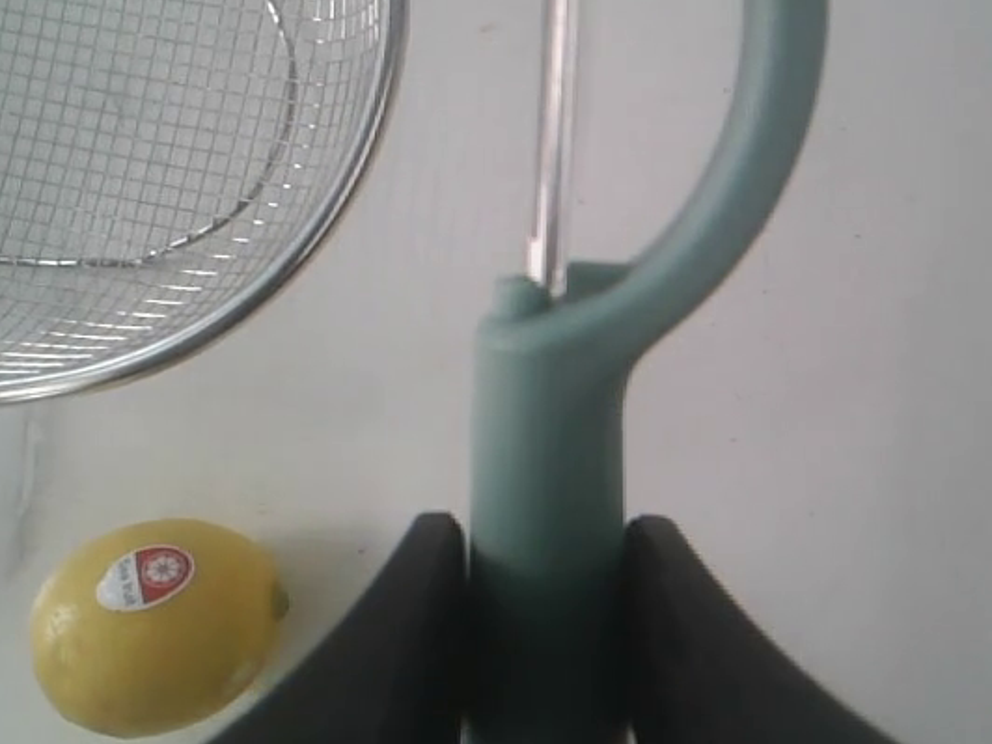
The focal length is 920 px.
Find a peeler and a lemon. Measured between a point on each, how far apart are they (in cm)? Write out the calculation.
Peeler: pixel (547, 454), depth ≈ 10.7 cm
Lemon: pixel (157, 625), depth ≈ 22.7 cm
Difference in the image plane ≈ 10.7 cm
Depth difference = 22.7 - 10.7 = 12.0 cm
Total distance = √(difference in the image plane² + depth difference²) = √(10.7² + 12.0²) = 16.1 cm
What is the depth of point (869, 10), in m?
0.27
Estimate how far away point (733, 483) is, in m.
0.27
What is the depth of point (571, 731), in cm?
11.2
